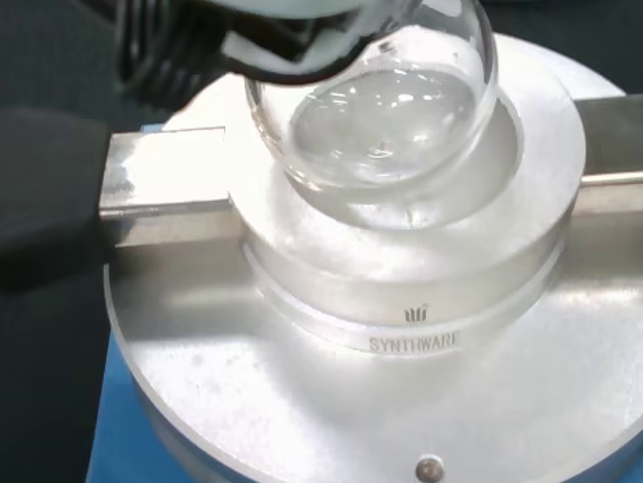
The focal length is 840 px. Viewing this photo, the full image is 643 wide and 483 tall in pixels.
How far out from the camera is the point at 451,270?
164 mm

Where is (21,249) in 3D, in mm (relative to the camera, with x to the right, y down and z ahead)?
(-62, 2, 177)

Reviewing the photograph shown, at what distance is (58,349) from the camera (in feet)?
0.880

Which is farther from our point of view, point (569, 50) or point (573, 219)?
point (569, 50)

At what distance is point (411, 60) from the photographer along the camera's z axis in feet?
0.479

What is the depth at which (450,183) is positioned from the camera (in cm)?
16.5

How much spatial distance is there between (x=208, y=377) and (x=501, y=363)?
0.062 meters

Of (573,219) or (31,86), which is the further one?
(31,86)

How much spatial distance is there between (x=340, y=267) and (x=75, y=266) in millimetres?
61

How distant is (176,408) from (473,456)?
62mm

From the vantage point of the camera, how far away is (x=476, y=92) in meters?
0.150

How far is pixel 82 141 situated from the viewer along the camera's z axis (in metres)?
0.192

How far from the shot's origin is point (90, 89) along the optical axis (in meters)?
0.346

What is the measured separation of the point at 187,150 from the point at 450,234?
0.208 feet

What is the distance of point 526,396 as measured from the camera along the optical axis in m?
0.173

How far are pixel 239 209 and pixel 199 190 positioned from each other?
0.014 metres

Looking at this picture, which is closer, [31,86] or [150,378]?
[150,378]

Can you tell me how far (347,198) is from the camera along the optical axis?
16.2 cm

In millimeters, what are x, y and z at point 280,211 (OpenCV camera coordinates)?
(-8, -6, 172)

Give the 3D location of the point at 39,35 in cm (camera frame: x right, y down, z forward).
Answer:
(-12.0, -8.8, 36.7)
